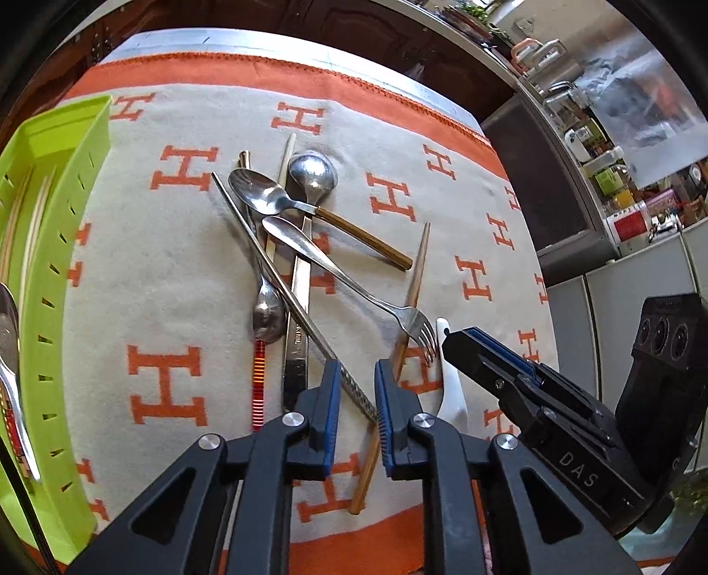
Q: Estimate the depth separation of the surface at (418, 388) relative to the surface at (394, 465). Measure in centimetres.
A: ~12.3 cm
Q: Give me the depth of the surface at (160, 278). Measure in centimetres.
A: ~13.1 cm
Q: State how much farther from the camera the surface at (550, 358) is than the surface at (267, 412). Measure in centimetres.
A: ~15.4 cm
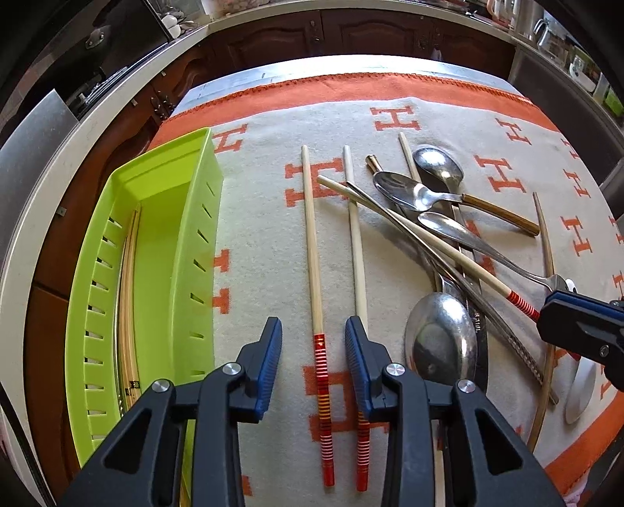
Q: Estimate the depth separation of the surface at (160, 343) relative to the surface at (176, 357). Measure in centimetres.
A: ~4.5 cm
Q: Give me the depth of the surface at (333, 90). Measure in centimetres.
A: ~22.9 cm
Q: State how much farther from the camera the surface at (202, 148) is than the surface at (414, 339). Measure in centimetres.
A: ~2.6 cm
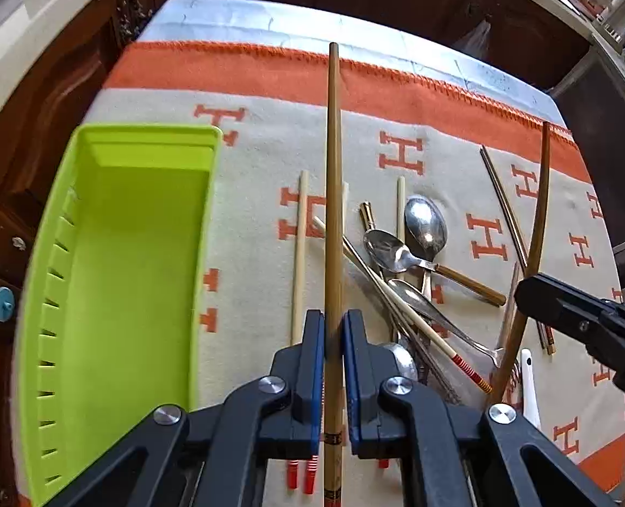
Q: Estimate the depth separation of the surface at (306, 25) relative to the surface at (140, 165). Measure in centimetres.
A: ~11.6 cm
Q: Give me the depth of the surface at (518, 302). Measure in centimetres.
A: ~13.3 cm
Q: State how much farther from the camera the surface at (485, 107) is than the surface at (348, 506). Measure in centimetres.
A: ~17.9 cm
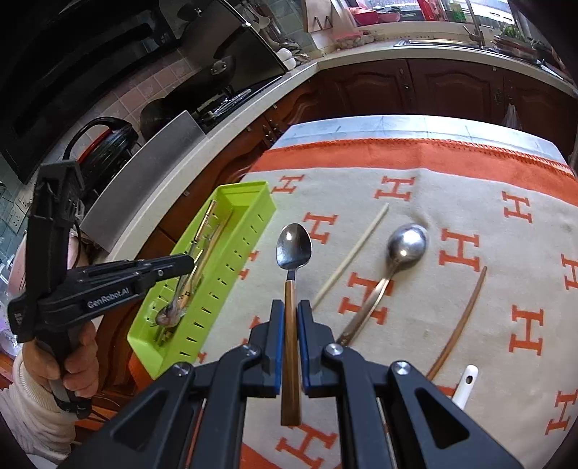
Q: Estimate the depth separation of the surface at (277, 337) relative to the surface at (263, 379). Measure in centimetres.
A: ~2.1 cm
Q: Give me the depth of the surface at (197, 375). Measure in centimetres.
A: ~6.8 cm
